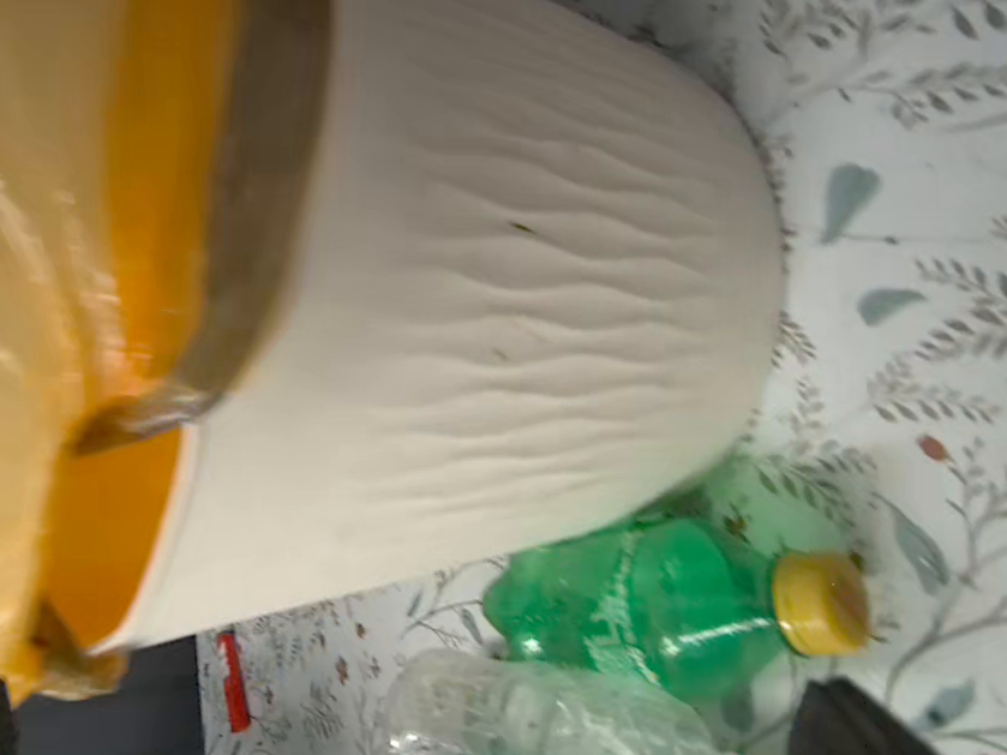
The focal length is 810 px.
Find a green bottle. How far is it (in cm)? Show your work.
Position in the image: (648, 597)
Opposite edges: (509, 565), (858, 651)
Apparent size = √((858 - 509)² + (651 - 565)²) = 359 px
Real size ≈ 14.2 cm
Distance = focal length · real size / apparent size = 810 · 14.2 / 359 = 32.0 cm
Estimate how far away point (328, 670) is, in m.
0.588
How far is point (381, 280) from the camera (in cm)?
19.7
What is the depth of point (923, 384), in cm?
27.7
